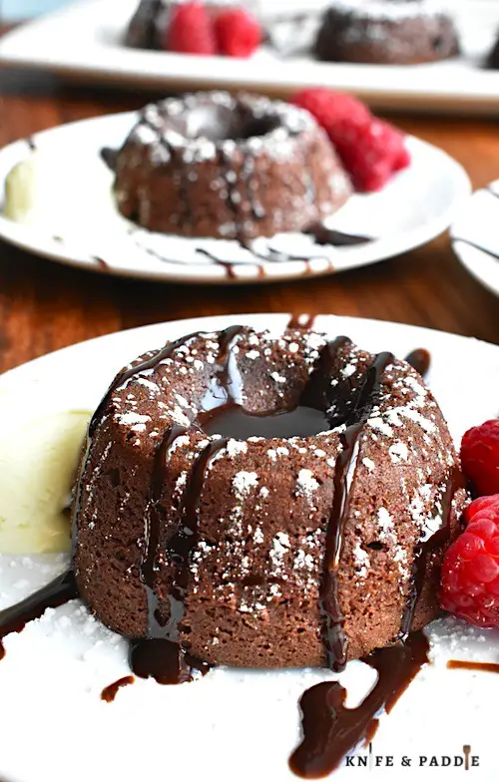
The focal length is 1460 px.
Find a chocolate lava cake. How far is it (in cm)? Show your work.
Position in the image: (265, 501)
Edges: (77, 507), (463, 492)
Size in the image = √((463 − 77)² + (507 − 492)²) = 386 px
Real size ≈ 10.0 cm
Distance from the camera = focal length × real size / size in the image = 1460 × 10.0 / 386 = 37.8 cm
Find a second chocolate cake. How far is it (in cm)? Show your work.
Position in the image: (229, 168)
Edges: (117, 166), (344, 172)
Size in the image = √((344 − 117)² + (172 − 166)²) = 227 px
Real size ≈ 9.5 cm
Distance from the camera = focal length × real size / size in the image = 1460 × 9.5 / 227 = 61.1 cm
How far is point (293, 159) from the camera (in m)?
0.61
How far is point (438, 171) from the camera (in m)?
0.65
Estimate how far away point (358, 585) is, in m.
0.37
